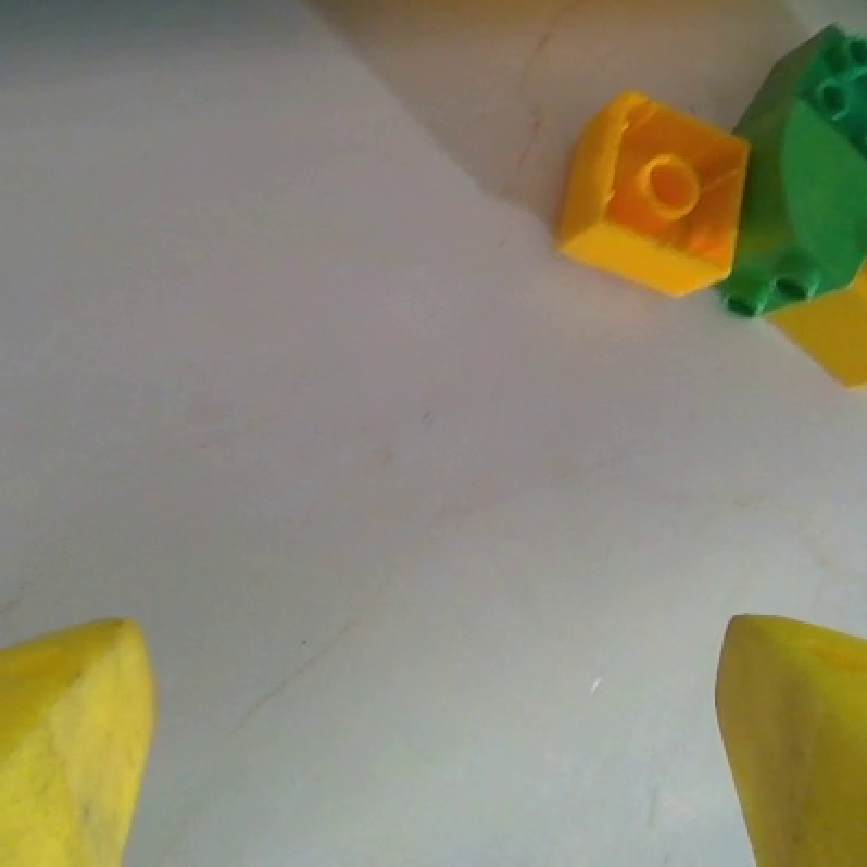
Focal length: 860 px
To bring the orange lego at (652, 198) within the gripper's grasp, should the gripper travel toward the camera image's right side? yes
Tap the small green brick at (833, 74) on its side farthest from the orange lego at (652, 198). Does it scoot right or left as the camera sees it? left
